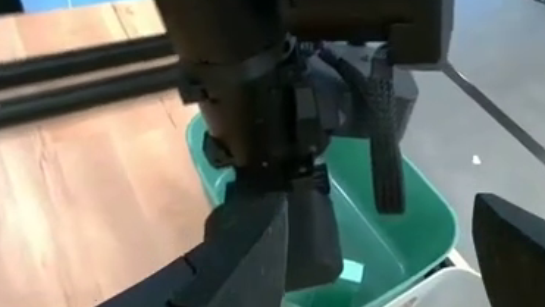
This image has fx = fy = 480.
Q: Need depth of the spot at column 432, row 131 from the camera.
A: Around 178.6 centimeters
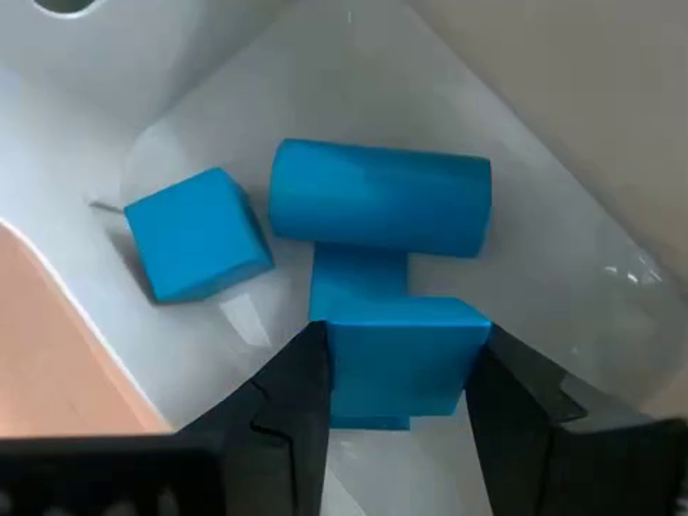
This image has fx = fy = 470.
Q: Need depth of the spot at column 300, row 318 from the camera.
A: Around 15.4 centimeters
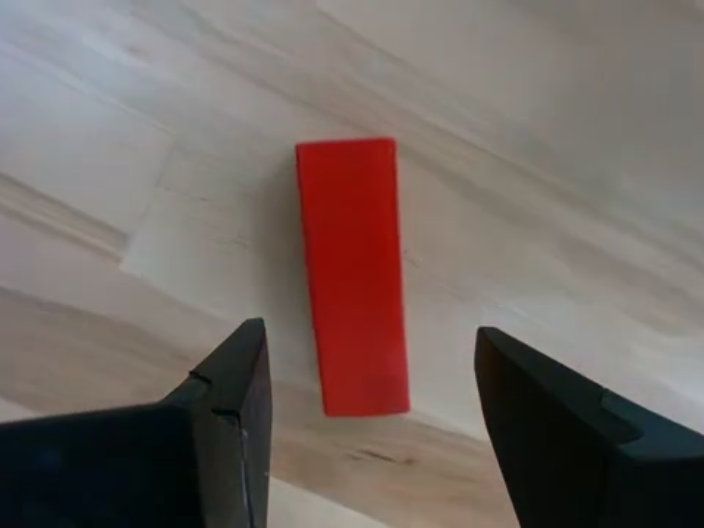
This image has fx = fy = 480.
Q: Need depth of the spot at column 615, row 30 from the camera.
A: Around 12.2 centimeters
